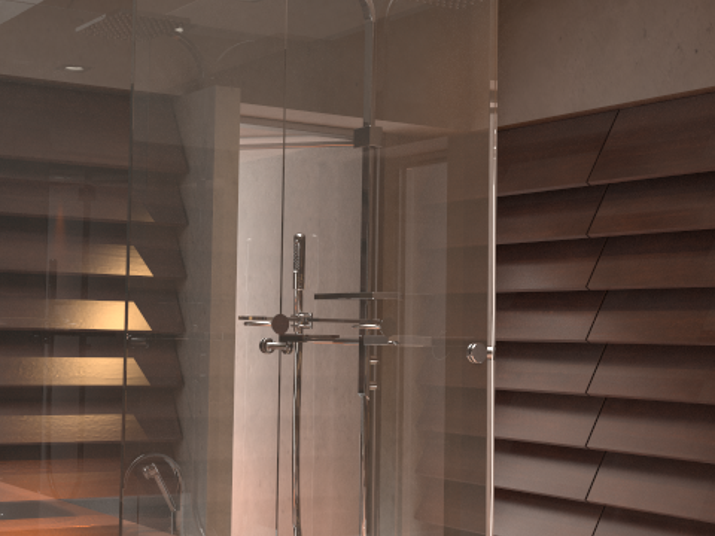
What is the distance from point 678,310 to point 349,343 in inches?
84.5

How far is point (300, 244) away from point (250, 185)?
164mm

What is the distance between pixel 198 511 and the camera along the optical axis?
2525mm

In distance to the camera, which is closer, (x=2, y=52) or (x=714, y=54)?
(x=2, y=52)

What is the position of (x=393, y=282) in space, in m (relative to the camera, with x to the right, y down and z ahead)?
(0.08, 0.03, 2.81)

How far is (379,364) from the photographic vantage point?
278 cm

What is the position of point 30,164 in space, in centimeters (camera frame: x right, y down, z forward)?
(-82, -26, 327)

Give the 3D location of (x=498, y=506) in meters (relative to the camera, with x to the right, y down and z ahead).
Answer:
(0.55, 0.94, 5.27)

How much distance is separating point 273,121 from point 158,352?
53 centimetres

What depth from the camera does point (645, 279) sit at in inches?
183

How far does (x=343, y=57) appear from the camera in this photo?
2758 millimetres

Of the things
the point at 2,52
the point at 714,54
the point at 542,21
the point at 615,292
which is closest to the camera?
the point at 2,52

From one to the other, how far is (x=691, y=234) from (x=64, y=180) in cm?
227

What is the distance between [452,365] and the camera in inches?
114

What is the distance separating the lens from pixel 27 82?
10.7ft

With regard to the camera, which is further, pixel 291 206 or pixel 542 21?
pixel 542 21

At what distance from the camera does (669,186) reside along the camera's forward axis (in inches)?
184

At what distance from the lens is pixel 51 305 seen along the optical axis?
3.29 m

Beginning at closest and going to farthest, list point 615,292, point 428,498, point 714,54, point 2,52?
point 428,498 < point 2,52 < point 714,54 < point 615,292

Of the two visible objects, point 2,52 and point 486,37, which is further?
point 2,52

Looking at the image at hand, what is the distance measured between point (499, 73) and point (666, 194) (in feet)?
3.38

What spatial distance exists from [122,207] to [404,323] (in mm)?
966

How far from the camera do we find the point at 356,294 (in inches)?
109
